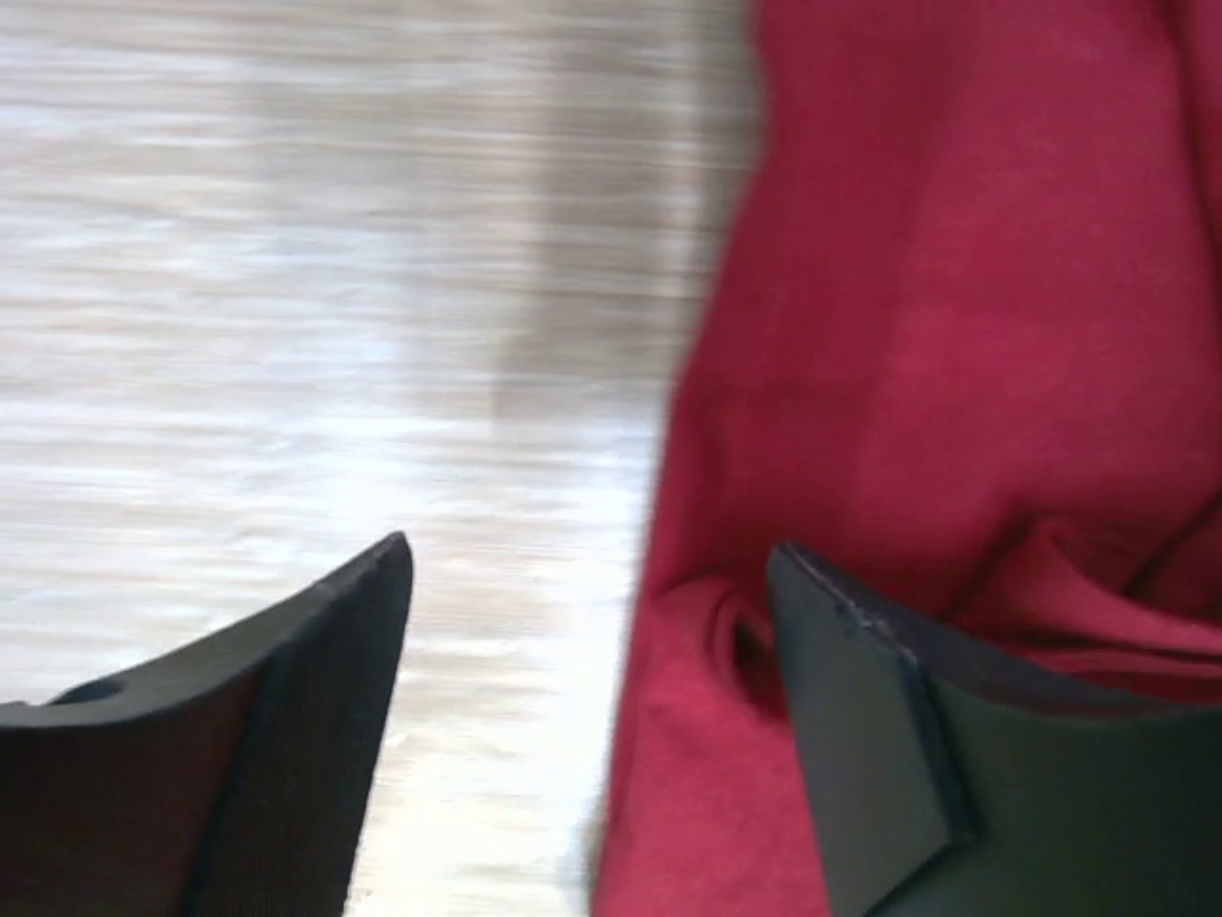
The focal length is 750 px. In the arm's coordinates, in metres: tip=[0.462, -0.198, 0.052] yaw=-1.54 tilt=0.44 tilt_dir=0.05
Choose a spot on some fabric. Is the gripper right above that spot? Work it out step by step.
Fabric: at (951, 381)
Spot straight below the gripper: (598, 474)
Gap right in the image ≈ 0.077 m
Gap up in the image ≈ 0.028 m
Image right, in the arm's axes = (cos(yaw), sin(yaw)) = (cos(-1.54), sin(-1.54)) = (0.031, -1.000)
Image up, in the arm's axes = (-sin(yaw), cos(yaw)) = (1.000, 0.031)
Move = gap right · image right + gap up · image up = 0.077 · (0.031, -1.000) + 0.028 · (1.000, 0.031) = (0.030, -0.076) m
Goal = tip + move = (0.462, -0.198) + (0.030, -0.076) = (0.492, -0.274) m
Length of the move = √(0.030² + (-0.076)²) = 0.082 m
Lined up (within 0.02 m)? 0.082 ≥ 0.02, so no
